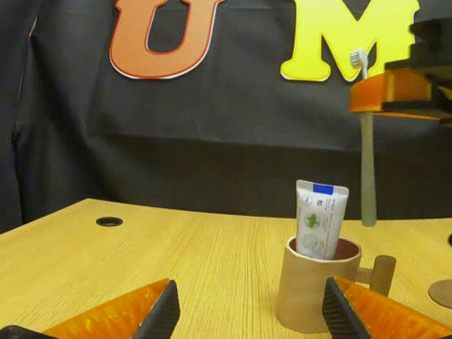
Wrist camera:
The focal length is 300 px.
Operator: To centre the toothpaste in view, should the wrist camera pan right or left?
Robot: right
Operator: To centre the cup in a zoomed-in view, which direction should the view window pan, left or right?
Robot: right
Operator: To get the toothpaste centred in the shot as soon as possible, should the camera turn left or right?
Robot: right
